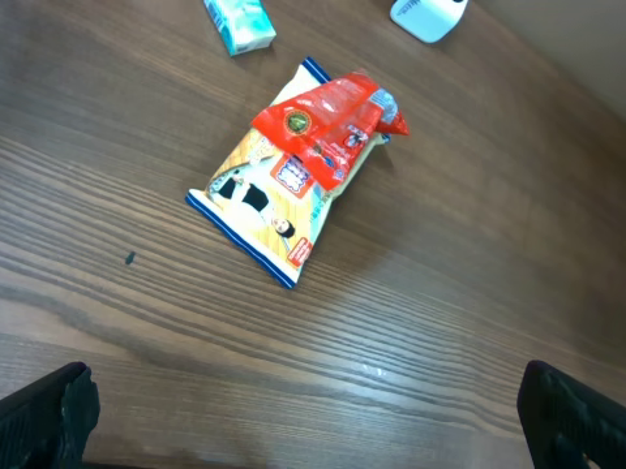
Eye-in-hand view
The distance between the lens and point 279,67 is 48.5cm.
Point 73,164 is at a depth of 36.8cm.
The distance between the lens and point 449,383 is 53.7cm.
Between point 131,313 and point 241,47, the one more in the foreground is point 131,313.
